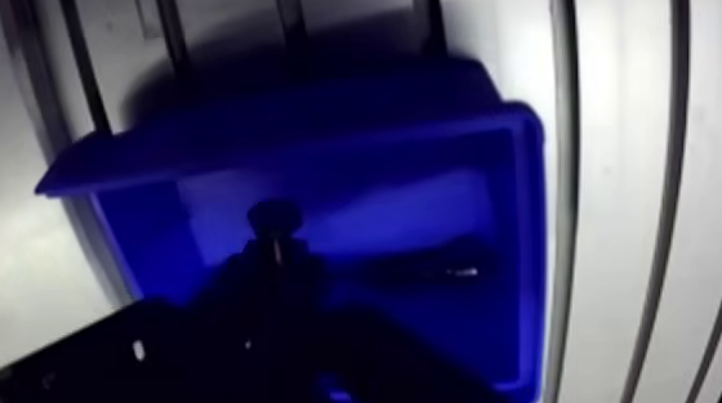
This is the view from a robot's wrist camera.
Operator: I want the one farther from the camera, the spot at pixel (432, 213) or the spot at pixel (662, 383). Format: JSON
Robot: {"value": "spot at pixel (662, 383)"}
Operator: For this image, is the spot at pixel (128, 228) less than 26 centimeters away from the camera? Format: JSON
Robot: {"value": true}
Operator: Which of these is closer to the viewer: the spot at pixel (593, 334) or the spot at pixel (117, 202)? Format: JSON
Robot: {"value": "spot at pixel (117, 202)"}
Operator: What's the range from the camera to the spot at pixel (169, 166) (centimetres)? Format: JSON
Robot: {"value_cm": 12.4}
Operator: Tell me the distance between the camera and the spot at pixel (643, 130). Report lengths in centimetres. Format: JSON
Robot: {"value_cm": 17.4}
